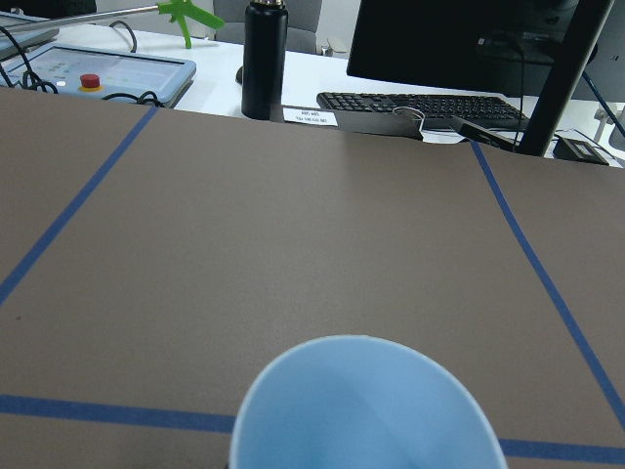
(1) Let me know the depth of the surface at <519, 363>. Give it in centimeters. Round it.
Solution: Approximately 30 cm.
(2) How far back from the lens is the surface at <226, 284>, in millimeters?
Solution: Approximately 326 mm.
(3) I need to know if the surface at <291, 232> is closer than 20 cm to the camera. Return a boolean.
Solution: False
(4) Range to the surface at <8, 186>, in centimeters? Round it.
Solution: Approximately 39 cm.
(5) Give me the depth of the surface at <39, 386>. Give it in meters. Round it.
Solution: Approximately 0.25 m.
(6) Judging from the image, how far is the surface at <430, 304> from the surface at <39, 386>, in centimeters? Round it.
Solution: Approximately 26 cm.
